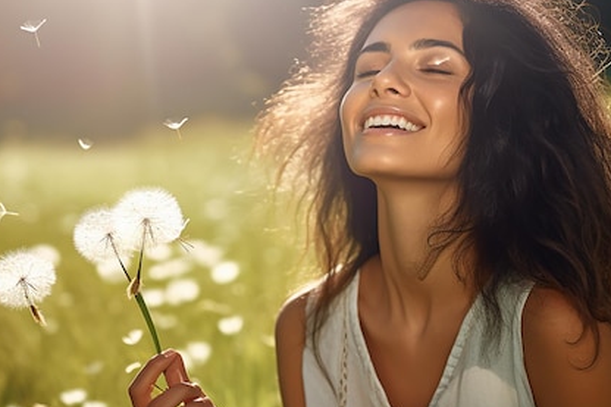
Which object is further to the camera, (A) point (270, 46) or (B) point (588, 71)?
(A) point (270, 46)

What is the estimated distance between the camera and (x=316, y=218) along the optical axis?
2.61 m

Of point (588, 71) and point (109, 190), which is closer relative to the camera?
point (588, 71)

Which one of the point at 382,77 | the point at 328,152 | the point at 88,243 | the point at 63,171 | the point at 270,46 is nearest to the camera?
the point at 88,243

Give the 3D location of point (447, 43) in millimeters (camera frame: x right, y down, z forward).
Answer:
(266, -300, 2207)

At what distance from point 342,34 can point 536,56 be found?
480mm

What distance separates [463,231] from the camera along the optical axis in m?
2.15

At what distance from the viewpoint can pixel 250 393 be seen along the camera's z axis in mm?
3157

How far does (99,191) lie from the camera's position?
8.30 metres

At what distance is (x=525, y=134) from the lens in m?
2.25

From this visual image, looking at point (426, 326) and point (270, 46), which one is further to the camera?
point (270, 46)

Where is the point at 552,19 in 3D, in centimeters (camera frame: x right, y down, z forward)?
(50, -37, 239)

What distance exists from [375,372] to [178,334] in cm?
157

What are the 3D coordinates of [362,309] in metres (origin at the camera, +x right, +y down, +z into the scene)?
(0.12, 0.22, 2.40)

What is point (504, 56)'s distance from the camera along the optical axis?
87.7 inches

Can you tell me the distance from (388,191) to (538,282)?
1.06 feet

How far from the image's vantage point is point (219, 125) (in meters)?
19.9

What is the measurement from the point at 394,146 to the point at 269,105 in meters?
0.86

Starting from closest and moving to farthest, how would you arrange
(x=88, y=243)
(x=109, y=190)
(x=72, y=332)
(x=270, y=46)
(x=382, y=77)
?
(x=88, y=243), (x=382, y=77), (x=72, y=332), (x=109, y=190), (x=270, y=46)

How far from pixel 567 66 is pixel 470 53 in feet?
0.75

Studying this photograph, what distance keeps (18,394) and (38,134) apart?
17336 millimetres

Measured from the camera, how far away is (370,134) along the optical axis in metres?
2.08

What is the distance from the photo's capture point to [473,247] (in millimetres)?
2178
